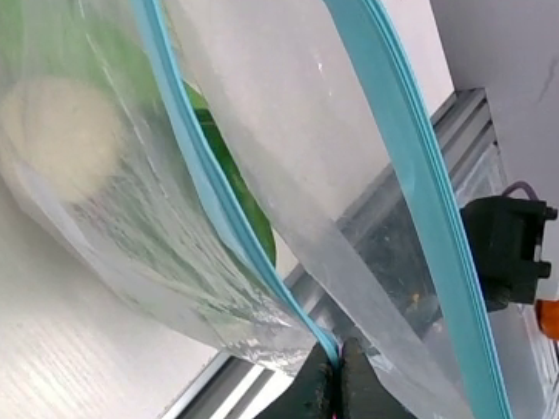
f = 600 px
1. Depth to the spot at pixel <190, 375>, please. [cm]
37.9 cm
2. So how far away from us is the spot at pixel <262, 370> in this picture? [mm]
426 mm
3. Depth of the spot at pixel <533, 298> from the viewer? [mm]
447 mm
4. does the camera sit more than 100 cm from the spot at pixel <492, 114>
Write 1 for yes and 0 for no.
0
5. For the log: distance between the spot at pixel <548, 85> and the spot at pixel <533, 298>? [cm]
35.6 cm
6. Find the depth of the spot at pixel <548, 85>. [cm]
70.3 cm
